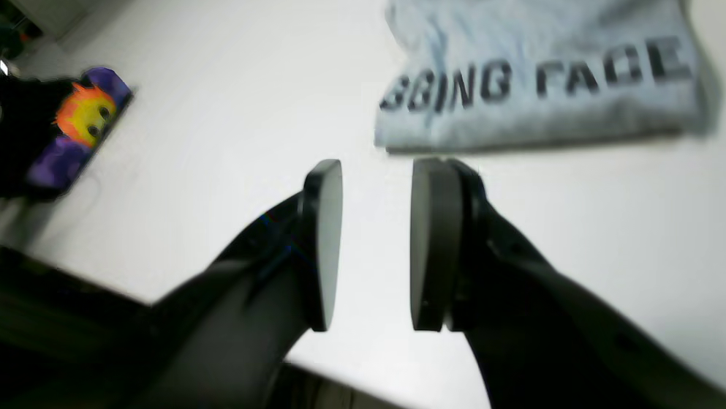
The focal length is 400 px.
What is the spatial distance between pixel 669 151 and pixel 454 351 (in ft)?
0.603

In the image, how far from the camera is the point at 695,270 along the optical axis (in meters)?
0.195

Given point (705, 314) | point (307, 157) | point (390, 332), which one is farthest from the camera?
point (307, 157)

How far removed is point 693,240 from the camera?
20.3cm

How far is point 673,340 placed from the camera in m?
0.183

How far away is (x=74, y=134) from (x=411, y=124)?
16.48 inches

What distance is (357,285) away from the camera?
0.953 feet

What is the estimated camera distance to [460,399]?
21.6 cm

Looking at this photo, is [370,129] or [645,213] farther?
[370,129]

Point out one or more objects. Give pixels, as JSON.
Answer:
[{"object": "T-shirt", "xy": [538, 65]}]

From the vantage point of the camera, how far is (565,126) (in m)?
0.262

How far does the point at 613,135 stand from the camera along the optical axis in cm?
25.8

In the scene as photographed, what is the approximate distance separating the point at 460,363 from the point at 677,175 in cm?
17.2

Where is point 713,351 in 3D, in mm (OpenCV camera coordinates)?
(165, 69, 173)

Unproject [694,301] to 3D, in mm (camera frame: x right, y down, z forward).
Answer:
(168, 49, 188)

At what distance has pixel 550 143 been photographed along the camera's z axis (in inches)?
10.98

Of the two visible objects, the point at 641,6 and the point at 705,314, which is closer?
the point at 705,314

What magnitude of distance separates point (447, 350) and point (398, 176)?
0.467 feet
